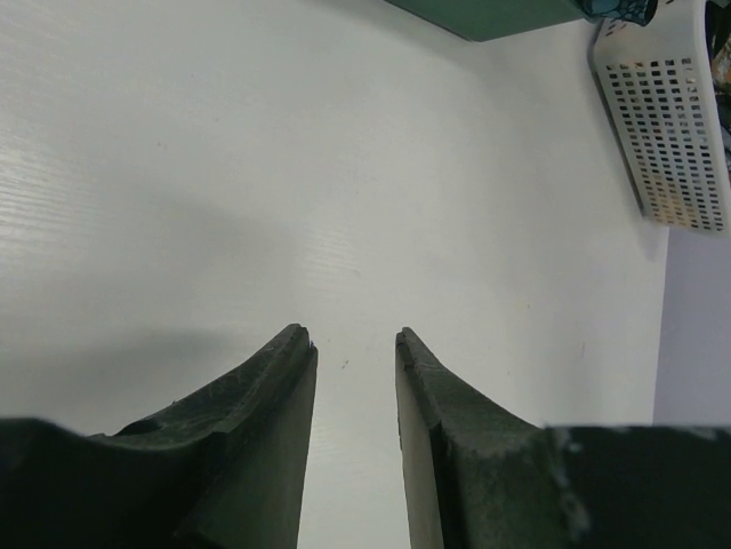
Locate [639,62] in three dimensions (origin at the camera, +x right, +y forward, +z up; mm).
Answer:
(256, 460, 198)

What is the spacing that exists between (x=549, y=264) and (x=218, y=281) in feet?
1.091

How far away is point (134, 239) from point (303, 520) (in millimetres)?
167

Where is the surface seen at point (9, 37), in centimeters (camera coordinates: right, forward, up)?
(-11.6, 16.2, 7.7)

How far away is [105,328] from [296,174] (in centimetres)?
11.2

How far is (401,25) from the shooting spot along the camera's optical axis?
29.6cm

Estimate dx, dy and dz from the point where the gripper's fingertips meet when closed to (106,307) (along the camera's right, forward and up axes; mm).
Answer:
(-93, 36, 6)

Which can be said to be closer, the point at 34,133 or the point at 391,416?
the point at 34,133

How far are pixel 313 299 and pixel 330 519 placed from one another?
124mm

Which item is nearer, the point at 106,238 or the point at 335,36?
the point at 106,238

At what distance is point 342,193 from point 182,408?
195 mm

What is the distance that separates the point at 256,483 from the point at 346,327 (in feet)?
0.649

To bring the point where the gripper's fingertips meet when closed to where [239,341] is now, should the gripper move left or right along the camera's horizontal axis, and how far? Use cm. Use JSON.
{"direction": "left", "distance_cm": 5.4}

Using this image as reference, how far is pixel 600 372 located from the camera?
0.562 meters

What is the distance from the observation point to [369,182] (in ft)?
0.928

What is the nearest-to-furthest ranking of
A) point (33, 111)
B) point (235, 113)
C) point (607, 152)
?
point (33, 111) < point (235, 113) < point (607, 152)

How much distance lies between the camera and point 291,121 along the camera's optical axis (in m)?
0.243

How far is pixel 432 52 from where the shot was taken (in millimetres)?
318

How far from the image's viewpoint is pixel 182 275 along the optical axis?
0.206 meters

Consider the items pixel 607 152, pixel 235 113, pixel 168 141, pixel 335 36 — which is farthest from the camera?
pixel 607 152

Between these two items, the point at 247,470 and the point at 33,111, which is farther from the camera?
the point at 33,111

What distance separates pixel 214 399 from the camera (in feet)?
0.290

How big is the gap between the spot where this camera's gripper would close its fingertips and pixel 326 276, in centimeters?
11.6

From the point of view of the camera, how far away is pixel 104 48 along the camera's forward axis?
182mm

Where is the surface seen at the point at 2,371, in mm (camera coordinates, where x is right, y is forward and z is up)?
(-121, 163, -32)

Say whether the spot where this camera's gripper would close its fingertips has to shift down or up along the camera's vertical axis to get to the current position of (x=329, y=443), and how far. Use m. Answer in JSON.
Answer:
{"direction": "down", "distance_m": 0.073}

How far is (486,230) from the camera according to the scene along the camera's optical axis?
14.72 inches
